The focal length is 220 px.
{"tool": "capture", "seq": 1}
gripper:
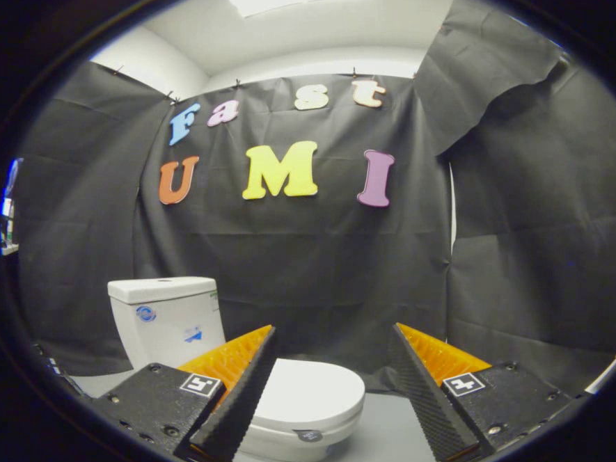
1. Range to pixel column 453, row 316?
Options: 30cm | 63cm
63cm
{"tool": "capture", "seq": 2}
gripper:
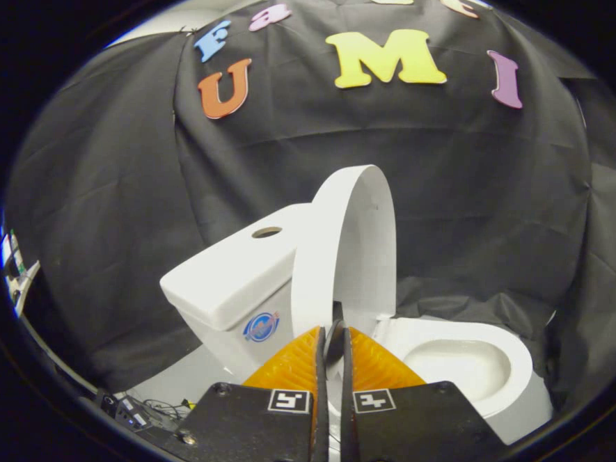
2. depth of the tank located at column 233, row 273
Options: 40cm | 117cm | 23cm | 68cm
23cm
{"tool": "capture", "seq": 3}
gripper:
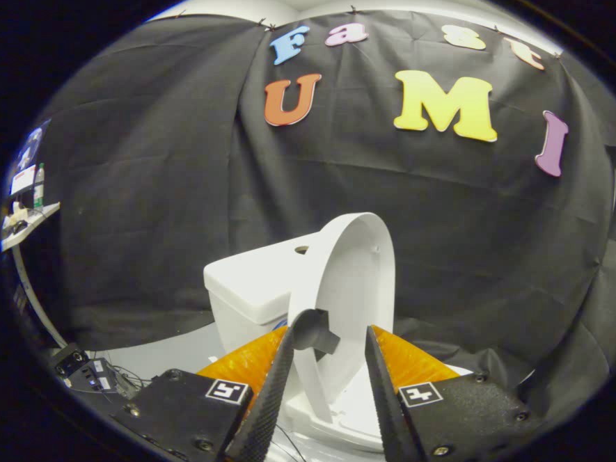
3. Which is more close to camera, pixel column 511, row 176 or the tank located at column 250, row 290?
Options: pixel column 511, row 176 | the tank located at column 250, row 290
the tank located at column 250, row 290
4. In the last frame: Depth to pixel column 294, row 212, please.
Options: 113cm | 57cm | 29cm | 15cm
113cm
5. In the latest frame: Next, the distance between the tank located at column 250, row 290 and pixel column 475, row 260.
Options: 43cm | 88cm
88cm
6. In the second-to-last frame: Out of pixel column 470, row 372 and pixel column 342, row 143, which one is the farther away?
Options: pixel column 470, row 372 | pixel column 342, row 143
pixel column 342, row 143
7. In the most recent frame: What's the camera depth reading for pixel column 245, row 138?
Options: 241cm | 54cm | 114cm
114cm
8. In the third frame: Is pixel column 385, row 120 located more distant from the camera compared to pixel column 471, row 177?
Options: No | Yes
Yes
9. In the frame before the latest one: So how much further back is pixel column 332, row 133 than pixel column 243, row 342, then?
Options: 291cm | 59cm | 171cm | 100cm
59cm
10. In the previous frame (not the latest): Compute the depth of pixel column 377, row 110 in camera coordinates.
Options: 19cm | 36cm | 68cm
68cm
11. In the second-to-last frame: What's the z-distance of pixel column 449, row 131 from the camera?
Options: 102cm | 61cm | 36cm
61cm
